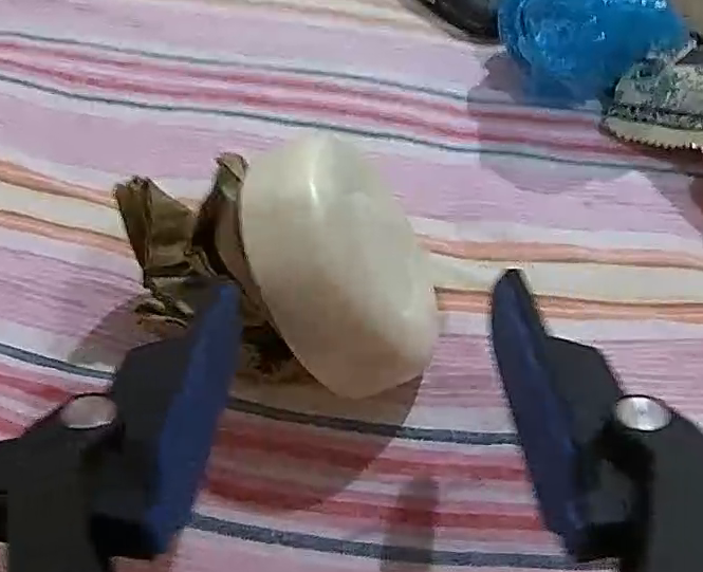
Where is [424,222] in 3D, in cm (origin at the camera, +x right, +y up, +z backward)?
(2.1, 1.8, -19.0)

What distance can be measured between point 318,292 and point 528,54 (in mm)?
126

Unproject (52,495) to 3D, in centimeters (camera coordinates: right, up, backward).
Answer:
(-3.4, -2.6, -6.8)

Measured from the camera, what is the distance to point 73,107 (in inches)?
8.26

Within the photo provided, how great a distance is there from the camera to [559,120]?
221 mm

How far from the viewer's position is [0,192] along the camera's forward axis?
7.23 inches

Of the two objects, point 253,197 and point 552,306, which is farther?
point 552,306

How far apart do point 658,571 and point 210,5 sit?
260mm

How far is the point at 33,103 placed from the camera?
8.25 inches

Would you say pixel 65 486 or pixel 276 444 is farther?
pixel 276 444

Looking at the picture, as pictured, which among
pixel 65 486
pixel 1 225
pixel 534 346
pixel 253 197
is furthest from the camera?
pixel 1 225

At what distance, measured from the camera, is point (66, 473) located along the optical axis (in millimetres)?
71

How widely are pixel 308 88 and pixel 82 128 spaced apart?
81 millimetres

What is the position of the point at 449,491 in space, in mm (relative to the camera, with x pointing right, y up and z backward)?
(21, -47, -141)

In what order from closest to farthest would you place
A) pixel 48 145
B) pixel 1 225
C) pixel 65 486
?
pixel 65 486 → pixel 1 225 → pixel 48 145

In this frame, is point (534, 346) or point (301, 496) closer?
point (534, 346)

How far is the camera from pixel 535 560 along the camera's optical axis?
5.13 inches

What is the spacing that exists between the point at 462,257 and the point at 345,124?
2.54 inches

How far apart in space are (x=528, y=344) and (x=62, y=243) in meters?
0.135

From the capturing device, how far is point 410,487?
0.462ft

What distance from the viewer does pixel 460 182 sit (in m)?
0.200

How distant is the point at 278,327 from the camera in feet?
0.417

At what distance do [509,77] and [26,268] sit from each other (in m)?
0.182
